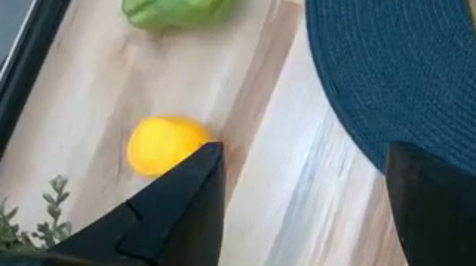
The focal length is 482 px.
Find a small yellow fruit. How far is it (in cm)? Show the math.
Position in the image: (165, 142)
Opposite edges: (128, 163), (193, 120)
Apparent size = √((193 - 128)² + (163 - 120)²) = 78 px
Physical size ≈ 5.9 cm
Distance from the camera = focal length · physical size / apparent size = 482 · 5.9 / 78 = 36.5 cm
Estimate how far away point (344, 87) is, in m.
0.357
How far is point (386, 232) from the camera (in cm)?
32.7
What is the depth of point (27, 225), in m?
0.425
